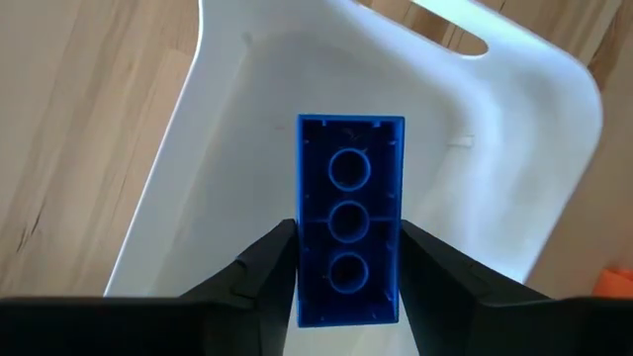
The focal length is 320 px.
Seen from the camera, the blue block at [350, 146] lies at a depth of 97 millimeters.
